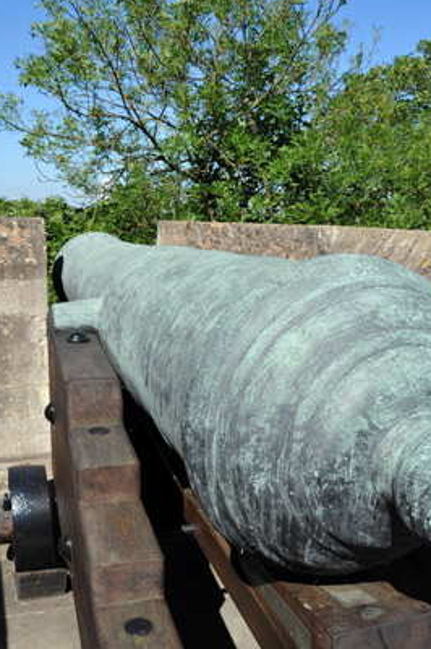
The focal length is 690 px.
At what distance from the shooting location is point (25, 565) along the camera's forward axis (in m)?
3.26

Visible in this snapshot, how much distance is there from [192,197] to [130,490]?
5.80 m

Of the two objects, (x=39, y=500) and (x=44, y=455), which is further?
(x=44, y=455)

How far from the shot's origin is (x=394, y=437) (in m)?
1.05

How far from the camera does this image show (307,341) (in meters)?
1.19

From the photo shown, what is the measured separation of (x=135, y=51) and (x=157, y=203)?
202 cm

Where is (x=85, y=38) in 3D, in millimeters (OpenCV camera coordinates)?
(-1461, -3199, 7887)

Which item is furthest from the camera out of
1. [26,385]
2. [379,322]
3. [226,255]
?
[26,385]

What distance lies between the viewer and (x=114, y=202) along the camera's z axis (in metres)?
7.51

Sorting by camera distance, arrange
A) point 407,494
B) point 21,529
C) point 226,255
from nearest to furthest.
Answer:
point 407,494
point 226,255
point 21,529

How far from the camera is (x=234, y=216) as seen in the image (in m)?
7.15

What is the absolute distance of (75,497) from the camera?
217 centimetres

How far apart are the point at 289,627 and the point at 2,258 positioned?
3.90m

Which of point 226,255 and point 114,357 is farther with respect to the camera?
point 114,357

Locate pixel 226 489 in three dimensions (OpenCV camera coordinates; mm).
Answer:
(20, 310, 1275)

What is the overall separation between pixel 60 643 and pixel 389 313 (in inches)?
99.1

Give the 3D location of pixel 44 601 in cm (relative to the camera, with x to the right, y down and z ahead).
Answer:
(-84, 136, 333)

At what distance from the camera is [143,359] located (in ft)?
6.70

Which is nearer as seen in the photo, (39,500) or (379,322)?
(379,322)

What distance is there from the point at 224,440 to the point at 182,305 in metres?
0.67

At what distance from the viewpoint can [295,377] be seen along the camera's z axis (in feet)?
3.82

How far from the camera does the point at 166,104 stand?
8202 millimetres

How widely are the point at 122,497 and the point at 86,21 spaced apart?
7.17m
